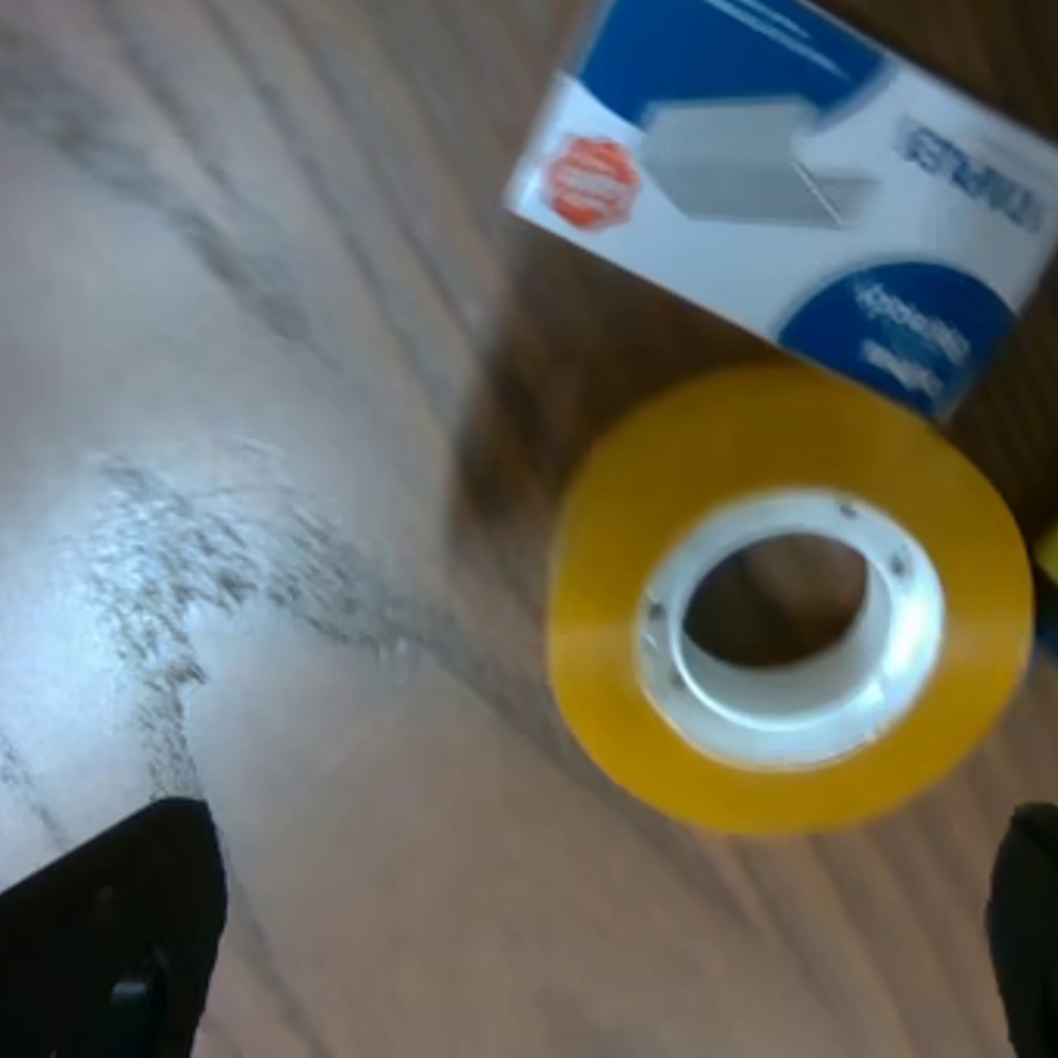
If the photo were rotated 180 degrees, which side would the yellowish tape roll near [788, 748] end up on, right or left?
left
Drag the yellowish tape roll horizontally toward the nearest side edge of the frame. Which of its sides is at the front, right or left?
right
